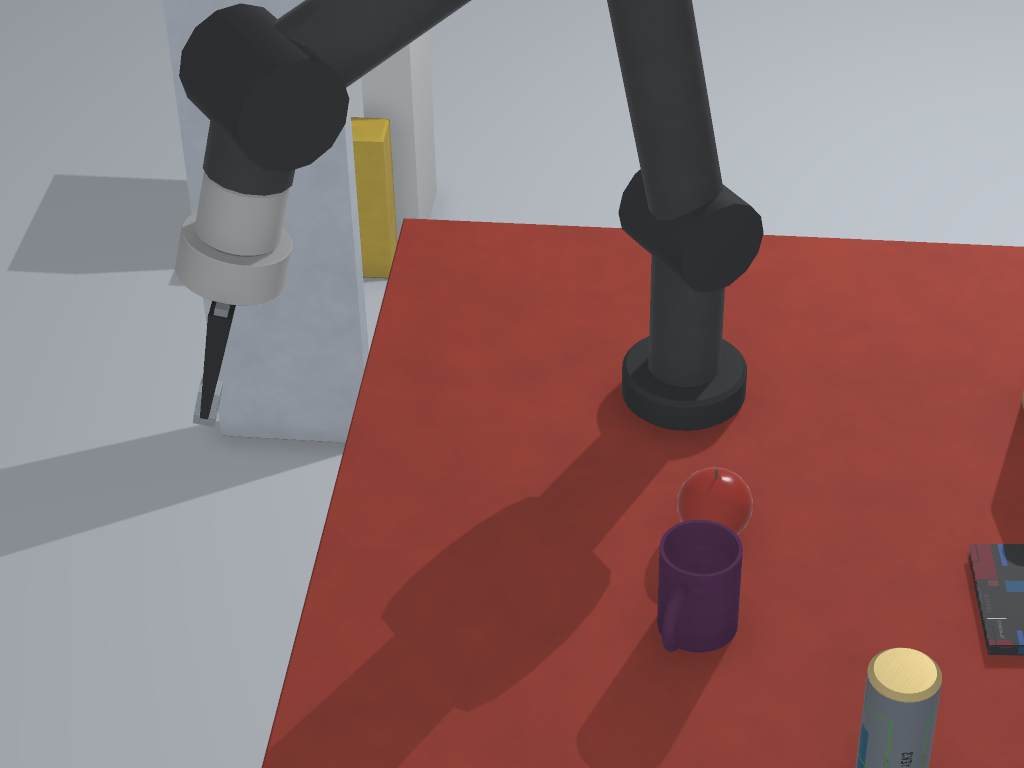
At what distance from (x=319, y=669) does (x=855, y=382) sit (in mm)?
598

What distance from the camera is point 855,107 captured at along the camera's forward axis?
356.3cm

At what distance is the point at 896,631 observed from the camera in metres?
1.755

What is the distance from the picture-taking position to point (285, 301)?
2769 millimetres

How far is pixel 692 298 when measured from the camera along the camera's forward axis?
1889 millimetres

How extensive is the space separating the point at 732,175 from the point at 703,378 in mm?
1507

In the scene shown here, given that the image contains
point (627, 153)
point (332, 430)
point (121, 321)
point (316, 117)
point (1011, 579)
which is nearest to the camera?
point (316, 117)

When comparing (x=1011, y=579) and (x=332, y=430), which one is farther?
(x=332, y=430)

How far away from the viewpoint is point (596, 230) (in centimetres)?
221.0

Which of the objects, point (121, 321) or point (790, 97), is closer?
point (121, 321)

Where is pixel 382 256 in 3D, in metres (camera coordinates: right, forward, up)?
(-0.192, 3.181, 0.189)

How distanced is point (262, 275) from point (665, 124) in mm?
381

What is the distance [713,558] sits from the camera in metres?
1.757

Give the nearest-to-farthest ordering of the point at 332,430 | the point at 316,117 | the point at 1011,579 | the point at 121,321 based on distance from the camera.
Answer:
the point at 316,117, the point at 1011,579, the point at 332,430, the point at 121,321

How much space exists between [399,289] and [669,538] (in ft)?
1.703

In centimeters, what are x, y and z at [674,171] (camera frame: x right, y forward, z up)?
(13.6, 179.5, 17.8)

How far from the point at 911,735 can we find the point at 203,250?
0.623 m

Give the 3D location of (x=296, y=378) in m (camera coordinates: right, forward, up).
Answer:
(-0.286, 2.848, 0.007)

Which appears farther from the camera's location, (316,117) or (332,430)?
(332,430)

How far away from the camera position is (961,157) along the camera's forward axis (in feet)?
11.284

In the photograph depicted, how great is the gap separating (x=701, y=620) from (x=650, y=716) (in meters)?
0.089

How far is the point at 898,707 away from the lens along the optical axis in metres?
1.525

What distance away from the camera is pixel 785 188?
3.379 m
